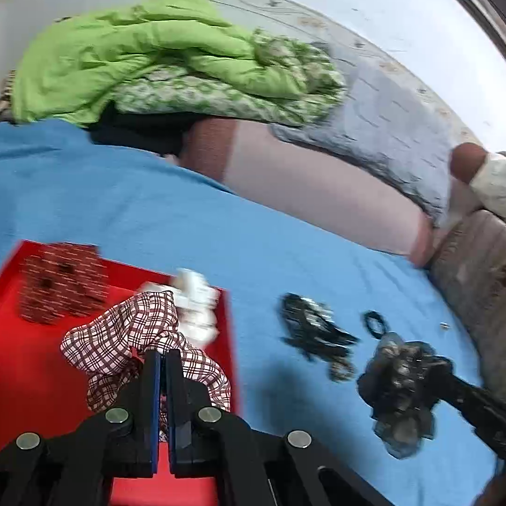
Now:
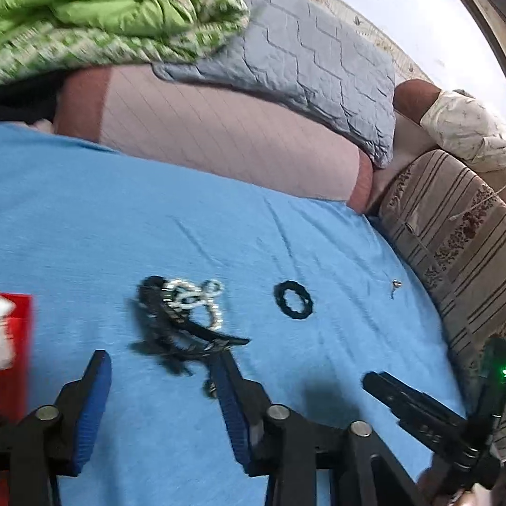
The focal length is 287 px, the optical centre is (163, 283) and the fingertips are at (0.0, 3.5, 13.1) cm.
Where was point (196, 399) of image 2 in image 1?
[326, 380]
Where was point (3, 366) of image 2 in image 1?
[212, 339]
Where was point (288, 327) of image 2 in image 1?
[372, 343]
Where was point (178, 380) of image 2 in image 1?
[312, 366]
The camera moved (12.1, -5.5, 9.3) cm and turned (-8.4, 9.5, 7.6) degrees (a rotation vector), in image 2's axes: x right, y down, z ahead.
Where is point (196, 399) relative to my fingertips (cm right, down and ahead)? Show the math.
Same point in image 1: (326, 380)
Lens distortion: too large to triangulate
Depth by eye ≈ 23.9 cm
Right of the camera ≈ 2.9 cm
Down from the camera ≈ 10.3 cm
From the fingertips = (right, down, depth) - fingertips = (2.9, 10.3, 23.9) - (0.0, 3.5, 13.1) = (2.9, 6.8, 10.8) cm
Between the fingers? no
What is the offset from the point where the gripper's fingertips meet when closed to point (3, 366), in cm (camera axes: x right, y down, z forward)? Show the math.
Same point in image 1: (212, 339)
Lens distortion: too large to triangulate
Depth by eye ≈ 19.1 cm
Right of the camera ≈ -12.5 cm
Down from the camera ≈ 6.4 cm
From the fingertips = (right, down, depth) - fingertips = (-12.5, 6.4, 19.1) - (0.0, 3.5, 13.1) = (-12.5, 2.9, 6.0) cm
Between the fingers? no
